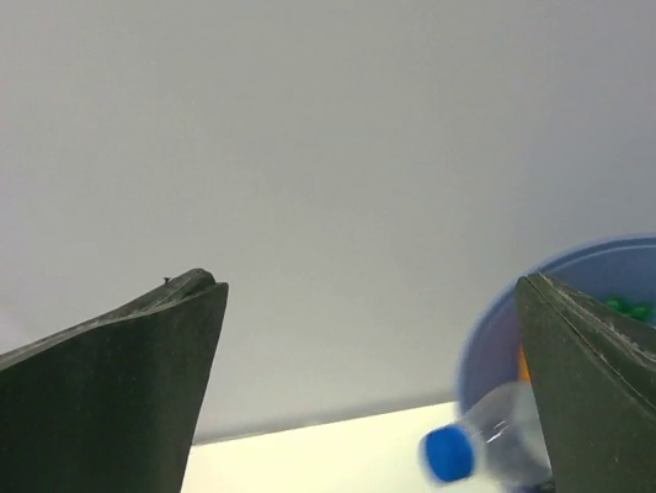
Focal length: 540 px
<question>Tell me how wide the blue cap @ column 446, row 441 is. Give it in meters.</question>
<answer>Around 0.027 meters across.</answer>
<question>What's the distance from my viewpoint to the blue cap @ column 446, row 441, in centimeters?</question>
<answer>The camera is 30.9 centimeters from the blue cap @ column 446, row 441.</answer>
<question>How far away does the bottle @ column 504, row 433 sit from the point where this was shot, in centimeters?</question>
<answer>It's 33.3 centimeters away.</answer>
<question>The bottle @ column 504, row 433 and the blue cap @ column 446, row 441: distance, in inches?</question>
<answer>Around 1.8 inches.</answer>
